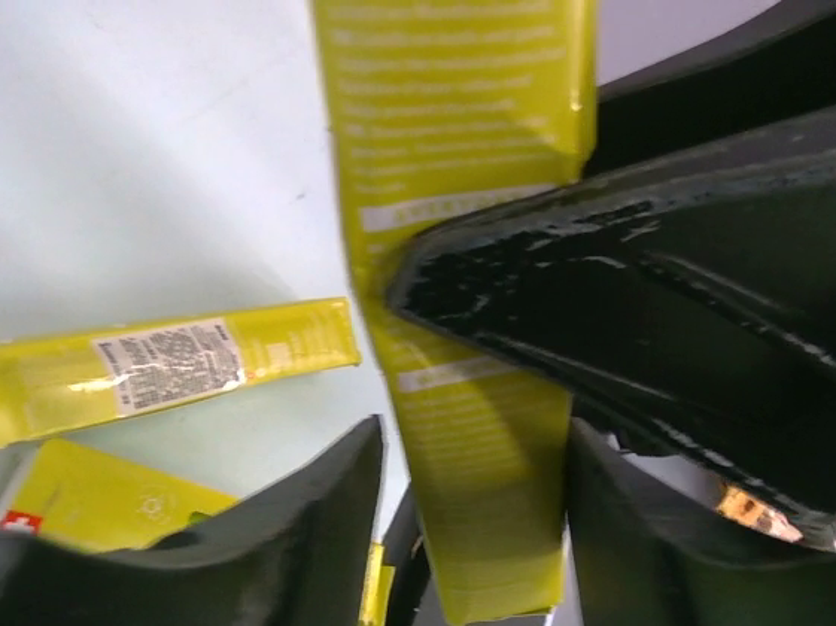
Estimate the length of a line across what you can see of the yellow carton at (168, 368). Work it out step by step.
Real span ≈ 3.6 cm
Endpoints: (158, 322), (177, 404)
Apparent span = √((177 − 158)² + (404 − 322)²) = 84 px
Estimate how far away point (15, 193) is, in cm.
23.7
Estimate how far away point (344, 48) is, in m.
0.070
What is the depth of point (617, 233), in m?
0.079
